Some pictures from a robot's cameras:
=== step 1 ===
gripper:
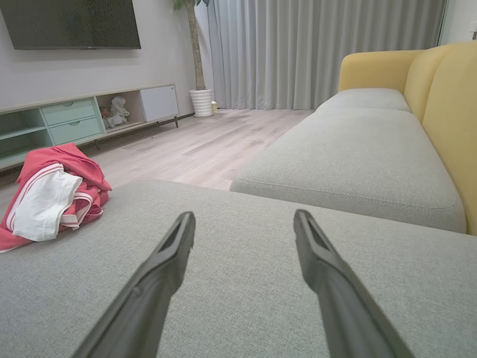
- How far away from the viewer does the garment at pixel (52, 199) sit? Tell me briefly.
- I'd say 41.1 cm.
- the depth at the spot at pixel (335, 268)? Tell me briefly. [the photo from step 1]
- Somewhere near 7.5 cm.
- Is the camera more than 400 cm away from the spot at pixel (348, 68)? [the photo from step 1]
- nope
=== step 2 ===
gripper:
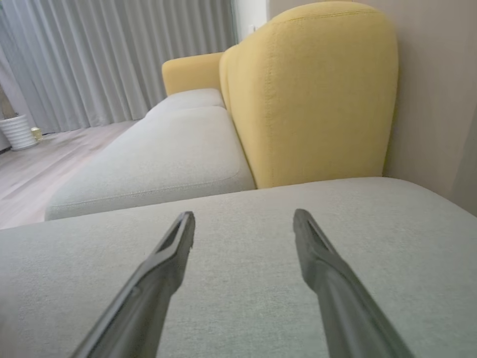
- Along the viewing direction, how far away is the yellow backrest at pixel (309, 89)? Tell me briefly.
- It's roughly 50.0 cm from the lens.
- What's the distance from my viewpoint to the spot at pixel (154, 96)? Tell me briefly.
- The camera is 363.6 cm from the spot at pixel (154, 96).
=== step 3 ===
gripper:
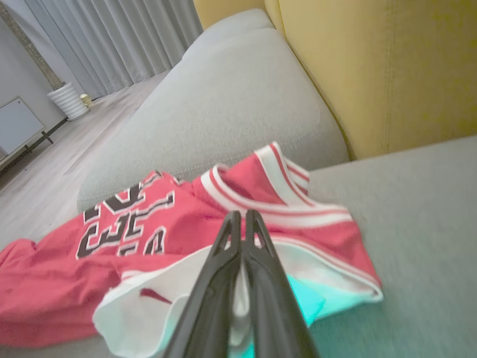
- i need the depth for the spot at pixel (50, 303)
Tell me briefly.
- Maybe 16.8 cm.
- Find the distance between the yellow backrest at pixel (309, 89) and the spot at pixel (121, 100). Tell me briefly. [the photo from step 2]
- Around 371.4 cm.
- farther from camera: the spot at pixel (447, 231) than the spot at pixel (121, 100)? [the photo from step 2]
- nope
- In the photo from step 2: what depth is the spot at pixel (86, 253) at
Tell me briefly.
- Estimated at 33.4 cm.
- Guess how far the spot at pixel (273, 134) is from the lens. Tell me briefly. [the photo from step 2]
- It's roughly 54.8 cm from the lens.
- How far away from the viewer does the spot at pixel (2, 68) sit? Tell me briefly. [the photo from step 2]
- Estimated at 308.0 cm.
